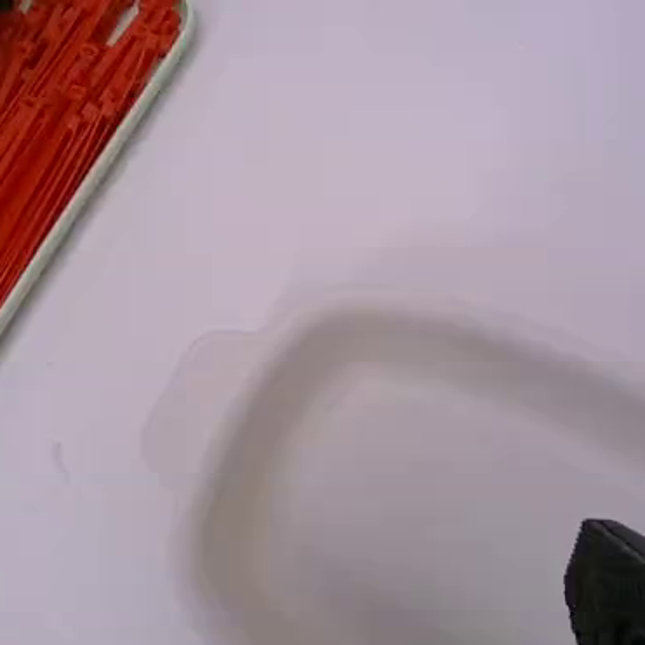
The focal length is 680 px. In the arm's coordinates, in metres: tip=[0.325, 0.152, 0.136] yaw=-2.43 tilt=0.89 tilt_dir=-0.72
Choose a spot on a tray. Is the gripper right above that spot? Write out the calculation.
Tray: pixel (106, 159)
Spot straight below the gripper: (330, 597)
Offset right in the image ≈ -0.096 m
Offset up in the image ≈ 0.196 m
Image right, in the arm's axes = (cos(yaw), sin(yaw)) = (cos(-2.43), sin(-2.43)) = (-0.757, -0.653)
Image up, in the arm's axes = (-sin(yaw), cos(yaw)) = (0.653, -0.757)
Move = offset right * image right + offset up * image up = -0.096 * (-0.757, -0.653) + 0.196 * (0.653, -0.757) = (0.201, -0.086) m
Goal = tip + move = (0.325, 0.152) + (0.201, -0.086) = (0.526, 0.066) m
Length of the move = sqrt(0.201^2 + (-0.086)^2) = 0.219 m
Lined up (within 0.02 m)? 0.219 >= 0.02, so no
